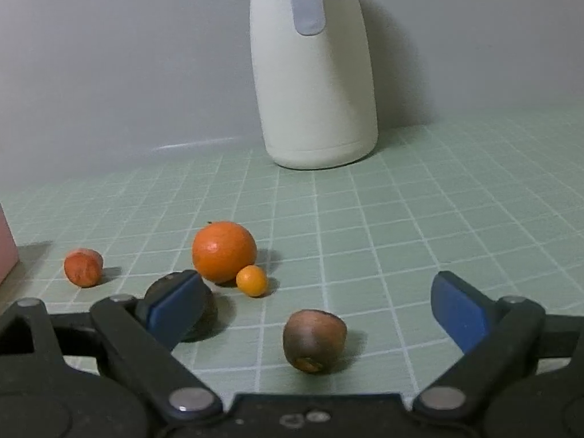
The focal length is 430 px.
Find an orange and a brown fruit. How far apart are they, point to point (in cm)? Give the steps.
Orange: at (222, 245), depth: about 26.1 cm
Brown fruit: at (315, 336), depth: about 18.5 cm
Offset in the image plane: about 6.6 cm
Depth offset = 26.1 - 18.5 = 7.6 cm
Straight-line distance = sqrt(offset in the image plane^2 + depth offset^2) = sqrt(6.6^2 + 7.6^2) = 10.1 cm
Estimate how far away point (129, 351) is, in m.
0.07
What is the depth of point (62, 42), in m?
0.52
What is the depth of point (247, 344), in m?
0.22
